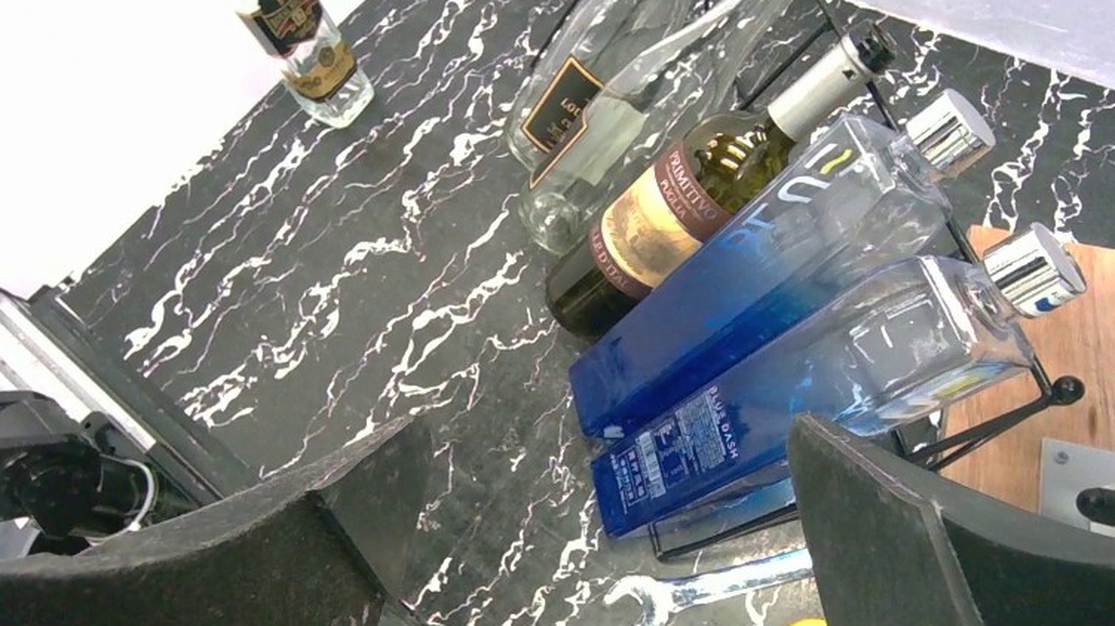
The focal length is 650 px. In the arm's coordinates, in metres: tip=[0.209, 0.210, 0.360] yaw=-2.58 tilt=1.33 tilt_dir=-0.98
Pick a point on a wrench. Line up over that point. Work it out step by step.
Wrench: at (665, 595)
Where the gripper would land: (681, 579)
Error right in the picture ≈ -0.011 m
Error up in the picture ≈ -0.011 m
Picture right, in the arm's axes = (cos(yaw), sin(yaw)) = (cos(-2.58), sin(-2.58)) = (-0.846, -0.533)
Picture up, in the arm's axes = (-sin(yaw), cos(yaw)) = (0.533, -0.846)
Move = error right × picture right + error up × picture up = -0.011 × (-0.846, -0.533) + (-0.011) × (0.533, -0.846) = (0.003, 0.015) m
Target = tip + move = (0.209, 0.210) + (0.003, 0.015) = (0.212, 0.225) m
Length of the move = √(0.003² + 0.015²) = 0.015 m
Lined up already (within 0.02 m)? 0.015 < 0.02, so yes
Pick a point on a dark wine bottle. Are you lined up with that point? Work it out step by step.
Dark wine bottle: at (719, 165)
Where the gripper would land: (681, 579)
Error right in the picture ≈ 0.045 m
Error up in the picture ≈ 0.223 m
Picture right, in the arm's axes = (cos(yaw), sin(yaw)) = (cos(-2.58), sin(-2.58)) = (-0.846, -0.533)
Picture up, in the arm's axes = (-sin(yaw), cos(yaw)) = (0.533, -0.846)
Move = error right × picture right + error up × picture up = 0.045 × (-0.846, -0.533) + 0.223 × (0.533, -0.846) = (0.081, -0.213) m
Target = tip + move = (0.209, 0.210) + (0.081, -0.213) = (0.290, -0.003) m
Length of the move = √(0.081² + (-0.213)²) = 0.228 m
Lined up (within 0.02 m)? 0.228 ≥ 0.02, so no
